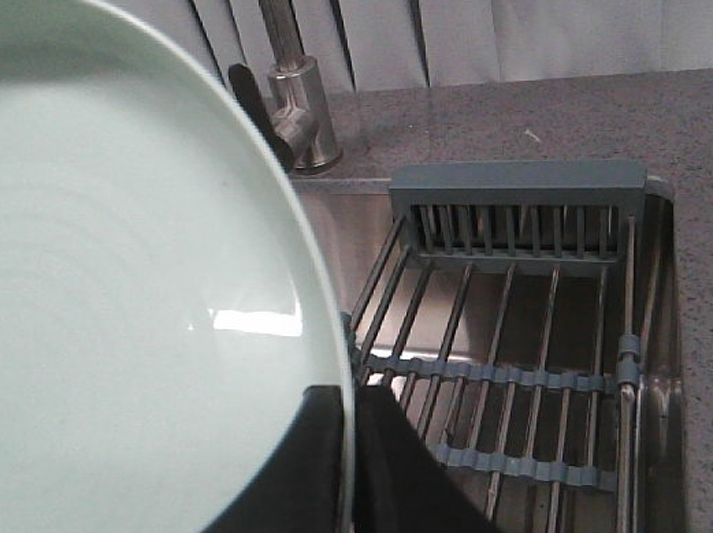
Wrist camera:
Camera-to-plate seen at column 93, row 302 range? Spell it out.
Fifteen centimetres.

Give me the range from the camera to the spot at pixel column 635, row 429. Spell it out.
Thirty-six centimetres.

How far does the camera sit from the spot at pixel column 167, row 494? Spell it out.
Fourteen centimetres.

Depth reading at the spot at pixel column 337, row 145? Spell it out.
Sixty centimetres.

